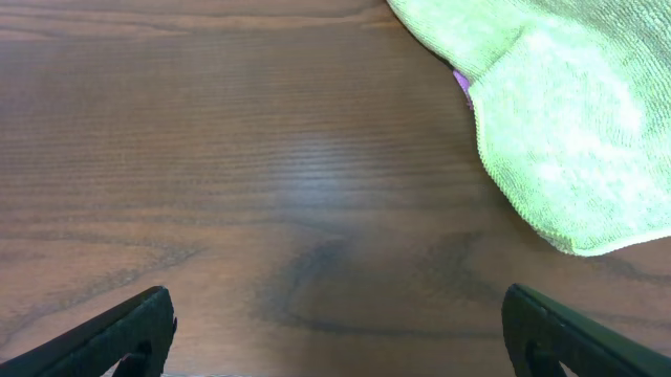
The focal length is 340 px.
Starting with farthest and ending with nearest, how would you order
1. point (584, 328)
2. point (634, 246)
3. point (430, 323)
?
point (634, 246)
point (430, 323)
point (584, 328)

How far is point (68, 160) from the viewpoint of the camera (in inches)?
8.42

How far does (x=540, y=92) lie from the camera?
0.210m

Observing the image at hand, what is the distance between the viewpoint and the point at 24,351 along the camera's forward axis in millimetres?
163

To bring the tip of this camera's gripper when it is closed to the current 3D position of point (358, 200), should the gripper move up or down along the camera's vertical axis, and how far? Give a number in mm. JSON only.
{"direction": "up", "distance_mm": 27}

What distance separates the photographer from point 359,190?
20.8cm

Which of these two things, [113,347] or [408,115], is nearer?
[113,347]

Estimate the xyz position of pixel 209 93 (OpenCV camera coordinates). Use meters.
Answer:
(-0.088, -0.067, 0.242)

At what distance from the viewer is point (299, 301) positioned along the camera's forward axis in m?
0.176

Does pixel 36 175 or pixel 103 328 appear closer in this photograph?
pixel 103 328

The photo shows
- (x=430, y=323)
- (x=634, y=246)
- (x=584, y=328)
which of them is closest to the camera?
(x=584, y=328)

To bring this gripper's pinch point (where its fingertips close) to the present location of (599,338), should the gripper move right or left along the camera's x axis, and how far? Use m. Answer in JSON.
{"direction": "right", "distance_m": 0.050}

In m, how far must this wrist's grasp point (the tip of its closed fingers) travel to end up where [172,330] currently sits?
0.046

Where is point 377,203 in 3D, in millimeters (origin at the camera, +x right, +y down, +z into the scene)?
(27, 10, 204)

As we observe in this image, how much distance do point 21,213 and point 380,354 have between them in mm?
218

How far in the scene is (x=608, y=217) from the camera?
0.200 m

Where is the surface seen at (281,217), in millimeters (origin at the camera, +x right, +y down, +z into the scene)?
(-30, 18, 198)

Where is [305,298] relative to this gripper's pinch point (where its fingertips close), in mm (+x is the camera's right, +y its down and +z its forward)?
(-14, 23, 82)

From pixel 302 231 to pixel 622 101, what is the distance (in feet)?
0.698

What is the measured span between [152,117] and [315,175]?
0.396ft

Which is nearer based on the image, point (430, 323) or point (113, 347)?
point (113, 347)

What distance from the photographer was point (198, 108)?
9.27 inches

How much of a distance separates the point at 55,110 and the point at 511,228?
30.8 centimetres

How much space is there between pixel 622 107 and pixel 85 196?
13.12 inches

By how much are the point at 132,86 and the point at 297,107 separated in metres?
0.121

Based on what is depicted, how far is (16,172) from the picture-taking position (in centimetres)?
20.9

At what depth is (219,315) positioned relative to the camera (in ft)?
0.565
